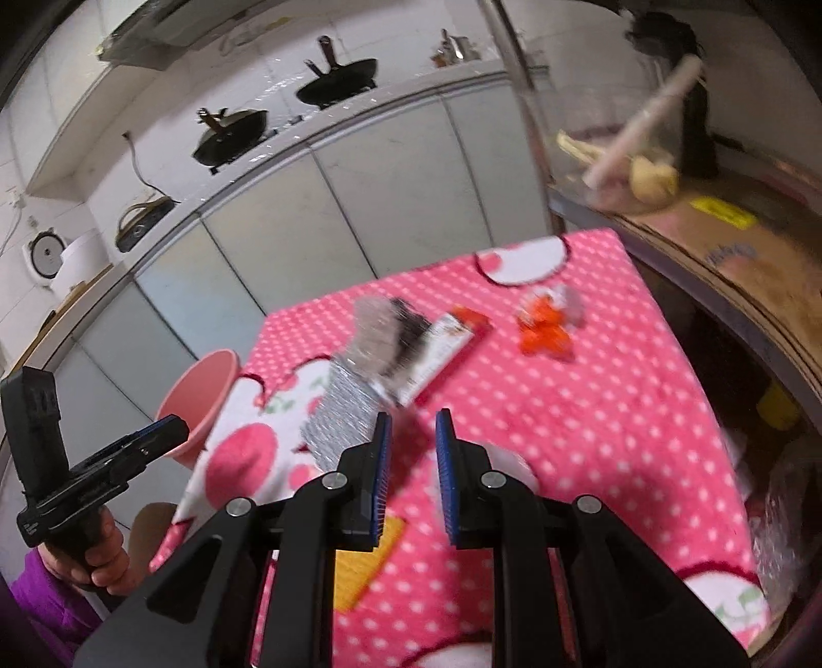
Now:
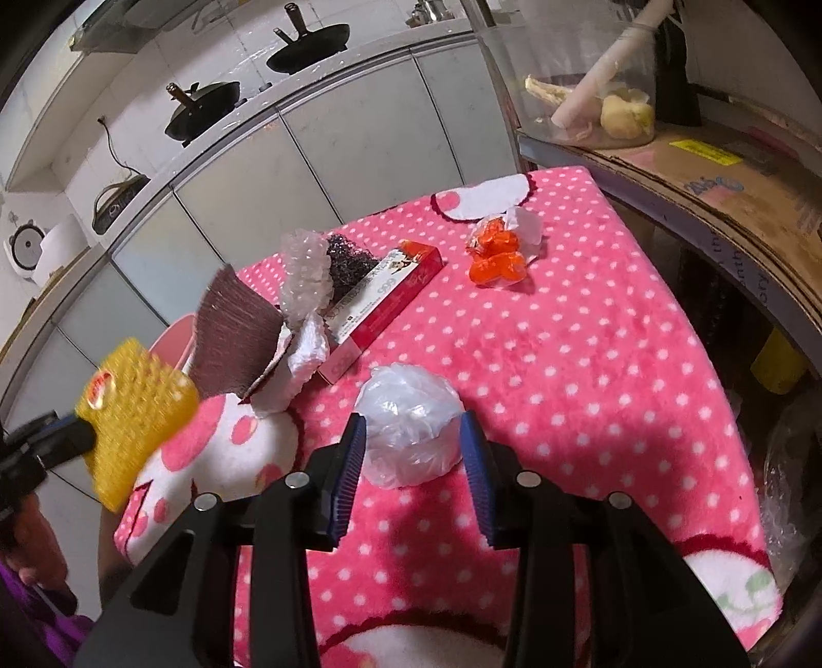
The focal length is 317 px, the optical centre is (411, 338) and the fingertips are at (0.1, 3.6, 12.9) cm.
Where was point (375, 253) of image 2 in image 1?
[428, 315]
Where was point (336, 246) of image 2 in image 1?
[397, 309]
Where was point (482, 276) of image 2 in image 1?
[530, 346]
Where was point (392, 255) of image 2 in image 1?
[444, 319]
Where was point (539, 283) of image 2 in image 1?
[577, 353]
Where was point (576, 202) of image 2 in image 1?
[609, 271]
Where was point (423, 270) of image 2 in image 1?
[475, 336]
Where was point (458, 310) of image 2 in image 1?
[508, 376]
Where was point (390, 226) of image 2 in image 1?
[435, 284]
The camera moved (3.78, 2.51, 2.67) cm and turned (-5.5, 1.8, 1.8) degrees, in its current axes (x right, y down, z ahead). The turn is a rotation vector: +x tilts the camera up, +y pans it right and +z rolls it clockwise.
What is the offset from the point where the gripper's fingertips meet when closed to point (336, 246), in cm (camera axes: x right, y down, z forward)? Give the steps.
In image 1: (397, 309)
Lens distortion: small
With the camera's turn undone = (397, 309) rotated by (5.5, -1.8, -1.8) degrees = (385, 278)
Disparity in x = 385 - 336 = 49 px
Pixels from centre = 385 - 411 = -26 px
Depth = (focal length × move right - pixels from centre × move ahead) / disparity = (317 × 3.78 - (-26) × 2.67) / 49 = (1198.26 - (-69.42)) / 49 = 1267.68 / 49 = 25.9 cm
Right of the camera ≈ -6.5 cm
Down from the camera ≈ -7.9 cm
Offset = (right, down, depth) - fingertips = (-6.5, -7.9, 25.9) - (0.1, 3.6, 12.9) = (-6.6, -11.5, 13.0) cm
Between the fingers? no
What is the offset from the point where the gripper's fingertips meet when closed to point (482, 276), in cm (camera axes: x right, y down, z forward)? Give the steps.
In image 1: (530, 346)
Lens distortion: too large to triangulate
Estimated depth ≈ 22.3 cm
Right of the camera ≈ 5.1 cm
Down from the camera ≈ -4.5 cm
Offset = (right, down, depth) - fingertips = (5.1, -4.5, 22.3) - (0.1, 3.6, 12.9) = (5.0, -8.1, 9.4) cm
Between the fingers? no
